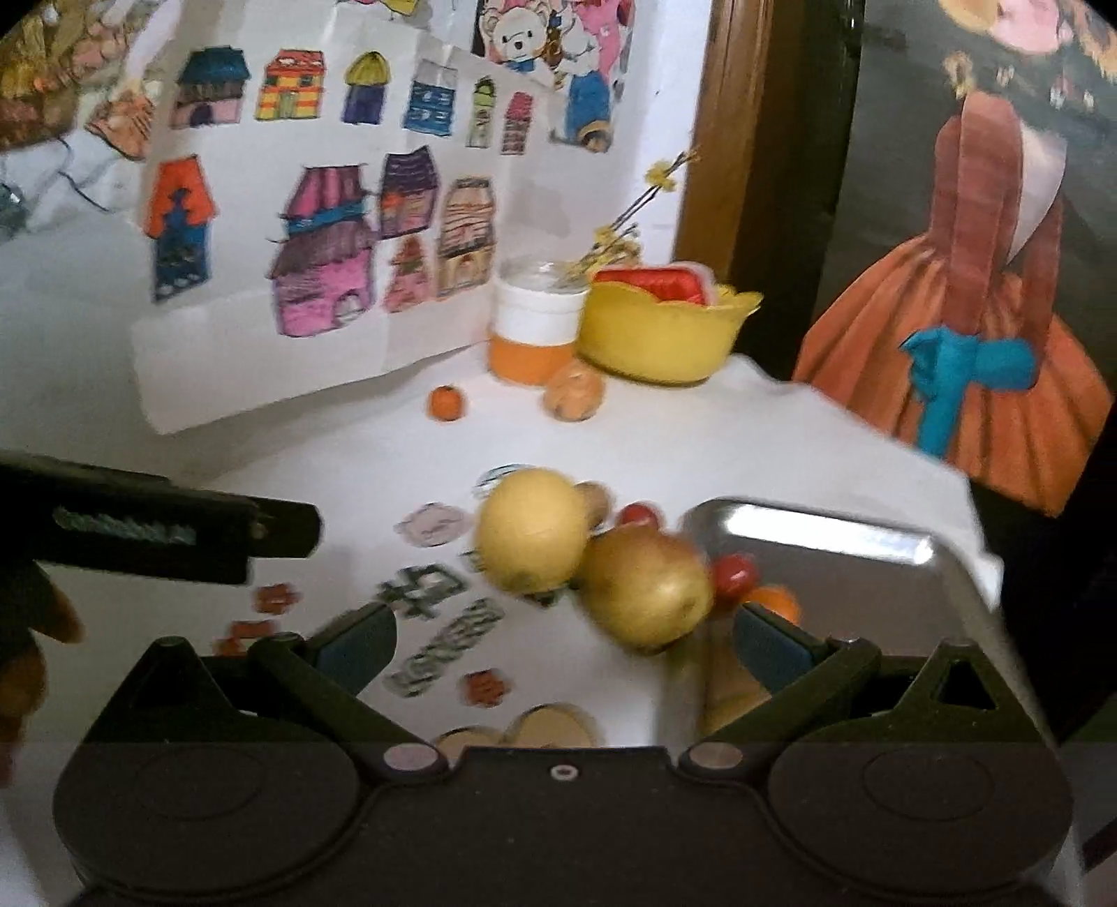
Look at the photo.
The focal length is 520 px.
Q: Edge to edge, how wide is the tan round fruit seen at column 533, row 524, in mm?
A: approx. 51 millimeters
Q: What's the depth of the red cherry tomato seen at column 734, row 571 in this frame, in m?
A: approx. 0.255 meters
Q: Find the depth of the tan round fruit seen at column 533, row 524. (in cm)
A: approx. 22.4 centimeters
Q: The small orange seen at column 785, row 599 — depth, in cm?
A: approx. 22.1 centimeters
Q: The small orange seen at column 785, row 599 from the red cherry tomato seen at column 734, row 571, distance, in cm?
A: approx. 3.8 centimeters
